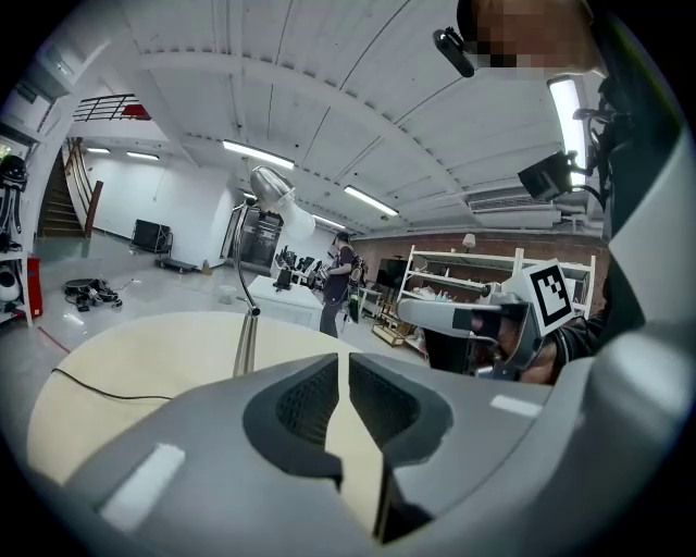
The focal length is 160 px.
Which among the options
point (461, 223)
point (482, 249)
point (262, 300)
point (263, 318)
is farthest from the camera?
point (461, 223)

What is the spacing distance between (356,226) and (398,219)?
140.3 centimetres

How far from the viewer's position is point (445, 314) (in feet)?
0.459

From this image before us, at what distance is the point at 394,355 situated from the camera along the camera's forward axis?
249.2cm

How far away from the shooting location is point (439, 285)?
3.154 meters

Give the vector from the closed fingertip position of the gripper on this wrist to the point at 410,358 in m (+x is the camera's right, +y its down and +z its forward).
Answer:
(1.116, 1.361, 2.371)

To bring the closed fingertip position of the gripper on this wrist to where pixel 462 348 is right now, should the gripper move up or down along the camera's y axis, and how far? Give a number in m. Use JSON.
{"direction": "down", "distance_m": 0.031}

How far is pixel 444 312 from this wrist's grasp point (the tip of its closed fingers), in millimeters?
95

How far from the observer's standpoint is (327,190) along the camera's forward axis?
3.772 m

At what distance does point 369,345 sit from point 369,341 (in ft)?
0.609

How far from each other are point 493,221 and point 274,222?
5.302m

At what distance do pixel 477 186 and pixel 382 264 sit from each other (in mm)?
3060

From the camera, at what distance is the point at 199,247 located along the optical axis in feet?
11.204

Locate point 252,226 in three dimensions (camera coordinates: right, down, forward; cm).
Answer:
(-267.7, -141.8, 435.2)

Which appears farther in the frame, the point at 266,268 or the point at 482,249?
the point at 266,268

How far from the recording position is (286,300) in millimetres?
1211

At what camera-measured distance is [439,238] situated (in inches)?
138.71

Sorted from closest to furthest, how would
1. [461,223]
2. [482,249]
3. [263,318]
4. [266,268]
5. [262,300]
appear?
[263,318], [262,300], [482,249], [461,223], [266,268]

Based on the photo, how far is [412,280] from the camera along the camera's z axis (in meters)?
3.753

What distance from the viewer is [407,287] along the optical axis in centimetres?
377.5

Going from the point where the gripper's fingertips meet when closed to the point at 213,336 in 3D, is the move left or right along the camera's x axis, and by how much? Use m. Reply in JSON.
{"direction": "left", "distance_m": 0.474}

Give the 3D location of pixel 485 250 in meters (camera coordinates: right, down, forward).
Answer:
(2.654, -0.456, 2.494)

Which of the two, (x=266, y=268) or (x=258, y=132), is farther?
(x=266, y=268)

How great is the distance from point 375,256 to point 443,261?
2.460 m

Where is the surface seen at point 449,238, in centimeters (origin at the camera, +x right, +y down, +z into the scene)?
(240.2, -82.5, 330.2)

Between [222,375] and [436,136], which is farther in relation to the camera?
[436,136]

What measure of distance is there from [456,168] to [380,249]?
11.704ft
